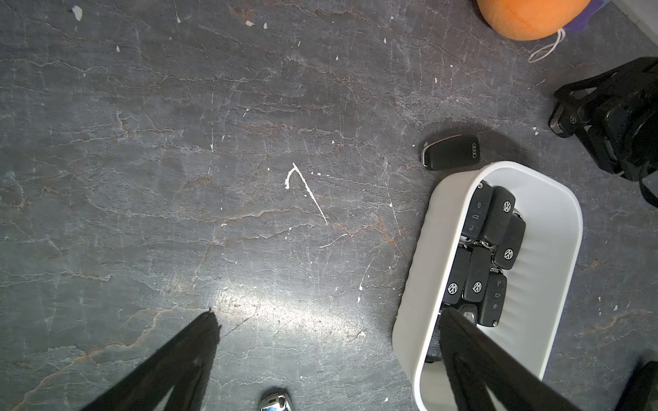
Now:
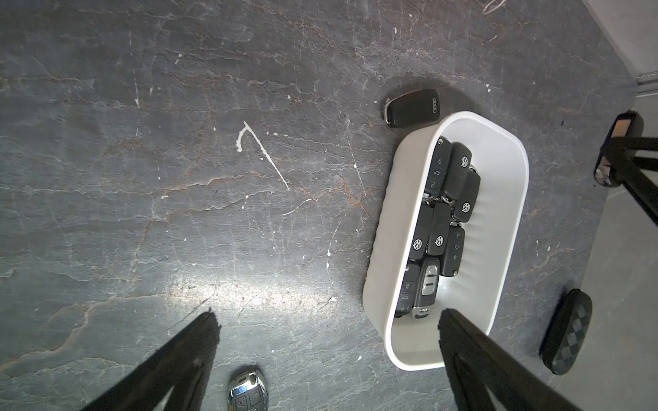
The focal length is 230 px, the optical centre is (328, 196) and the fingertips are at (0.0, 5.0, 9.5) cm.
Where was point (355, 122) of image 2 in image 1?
[392, 164]
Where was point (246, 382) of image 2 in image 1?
[276, 403]
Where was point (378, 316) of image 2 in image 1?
[407, 358]
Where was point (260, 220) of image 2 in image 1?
[299, 250]
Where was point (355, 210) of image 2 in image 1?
[389, 248]
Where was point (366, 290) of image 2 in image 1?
[396, 329]
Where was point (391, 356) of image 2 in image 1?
[419, 404]
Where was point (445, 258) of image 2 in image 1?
[483, 306]
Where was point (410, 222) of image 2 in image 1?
[445, 264]
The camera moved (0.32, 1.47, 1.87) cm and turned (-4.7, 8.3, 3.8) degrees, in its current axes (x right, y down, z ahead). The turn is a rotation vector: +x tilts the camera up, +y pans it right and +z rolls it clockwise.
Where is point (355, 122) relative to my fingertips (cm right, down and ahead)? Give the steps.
Same point in image 1: (392, 164)
Lens distortion: small, but non-square pixels can throw off triangulation
Depth ≈ 24.3 cm
Right of the camera ≈ 2.9 cm
Down from the camera ≈ -7.3 cm
Offset = (right, down, depth) − fingertips = (2.9, -7.3, 24.3) − (0.0, 5.0, 9.5) = (2.9, -12.3, 14.8) cm
Between the fingers? no
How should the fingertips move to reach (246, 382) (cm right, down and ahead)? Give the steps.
Same point in image 1: (276, 403)
Lens distortion: small, but non-square pixels can throw off triangulation
Depth ≈ 21.9 cm
Right of the camera ≈ -7.7 cm
Down from the camera ≈ 16.5 cm
Offset = (right, down, depth) − fingertips = (-7.7, 16.5, 21.9) − (0.0, 5.0, 9.5) = (-7.7, 11.5, 12.4) cm
Between the fingers? no
